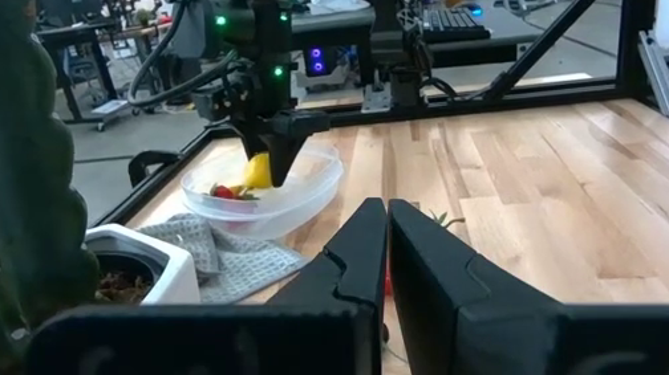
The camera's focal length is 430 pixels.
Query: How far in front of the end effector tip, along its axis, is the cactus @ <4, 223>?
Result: about 3.2 centimeters
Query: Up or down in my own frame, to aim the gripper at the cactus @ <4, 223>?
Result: down
